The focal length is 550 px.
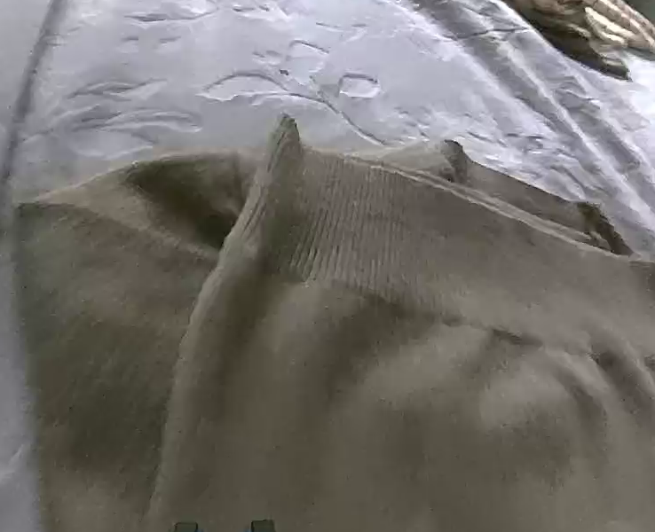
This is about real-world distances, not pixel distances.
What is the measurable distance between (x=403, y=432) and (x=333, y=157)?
0.13 m

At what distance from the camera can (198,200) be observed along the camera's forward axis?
0.728 ft

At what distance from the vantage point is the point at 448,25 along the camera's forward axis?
0.38m

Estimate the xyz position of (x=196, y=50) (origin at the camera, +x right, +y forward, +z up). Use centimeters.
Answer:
(-6.4, 27.6, 11.9)

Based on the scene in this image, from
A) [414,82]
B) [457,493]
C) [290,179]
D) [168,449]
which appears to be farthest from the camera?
[414,82]

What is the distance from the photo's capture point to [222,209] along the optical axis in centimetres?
22.5

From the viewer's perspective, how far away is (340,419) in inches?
7.52

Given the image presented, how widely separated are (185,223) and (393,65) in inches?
7.38

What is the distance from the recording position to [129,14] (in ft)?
0.90

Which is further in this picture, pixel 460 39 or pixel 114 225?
pixel 460 39

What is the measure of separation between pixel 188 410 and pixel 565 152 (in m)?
0.31

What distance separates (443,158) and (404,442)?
14.9 cm

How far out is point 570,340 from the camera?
267 millimetres

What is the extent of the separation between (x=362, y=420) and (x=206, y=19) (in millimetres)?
239

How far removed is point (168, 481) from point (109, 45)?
218 millimetres

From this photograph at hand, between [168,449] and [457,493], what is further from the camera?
[457,493]

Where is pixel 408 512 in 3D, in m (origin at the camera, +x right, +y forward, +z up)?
(0.031, 0.181, -0.086)

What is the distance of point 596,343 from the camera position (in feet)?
0.91

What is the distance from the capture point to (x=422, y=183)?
10.34 inches

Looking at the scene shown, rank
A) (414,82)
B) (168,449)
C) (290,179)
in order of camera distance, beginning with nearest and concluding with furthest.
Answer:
(168,449)
(290,179)
(414,82)

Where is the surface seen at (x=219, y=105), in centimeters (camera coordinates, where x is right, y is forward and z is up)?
(-4.9, 25.9, 8.0)

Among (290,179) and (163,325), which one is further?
(290,179)

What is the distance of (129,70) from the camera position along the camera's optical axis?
0.25 meters
